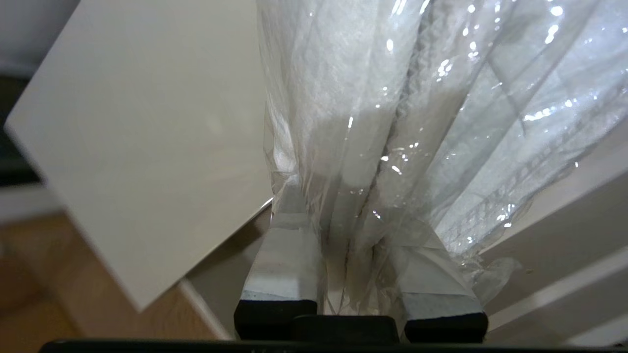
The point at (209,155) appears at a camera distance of 0.382 m.
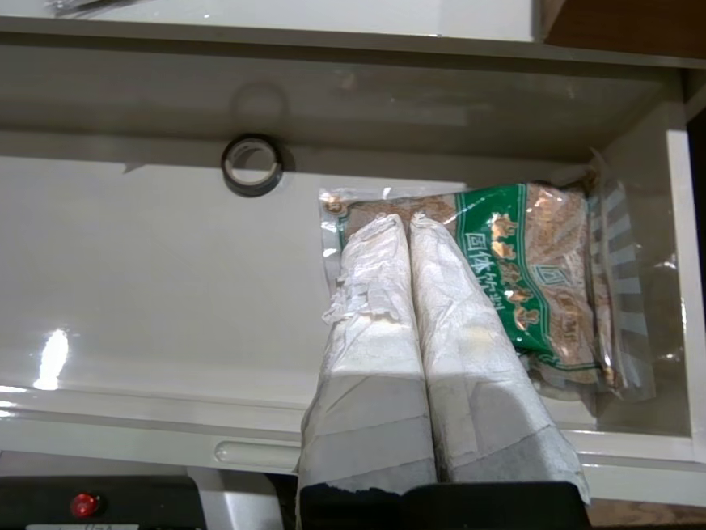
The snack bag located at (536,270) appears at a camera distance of 0.475 m.
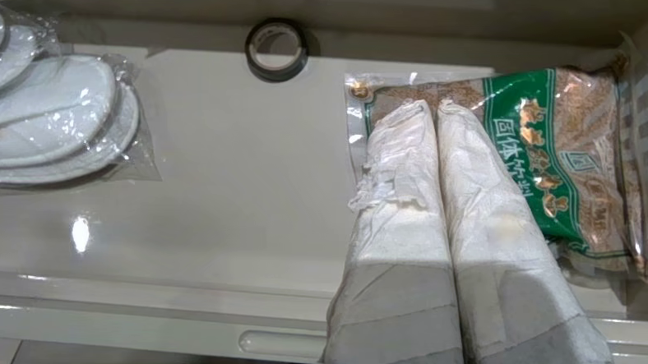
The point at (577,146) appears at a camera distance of 0.460 m.
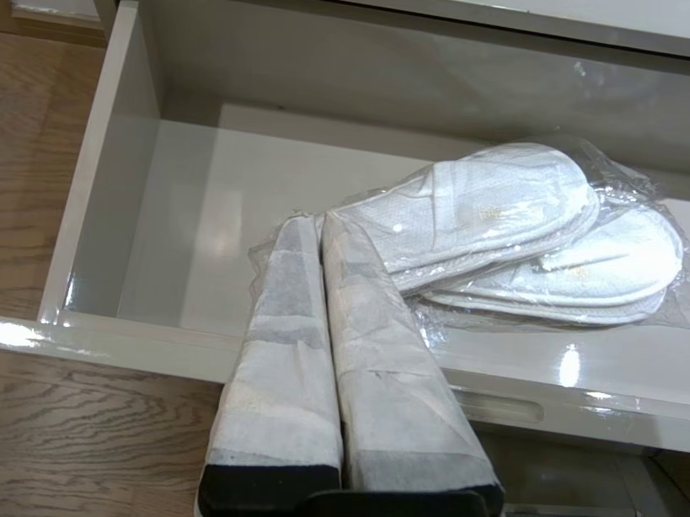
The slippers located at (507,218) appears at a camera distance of 0.522 m.
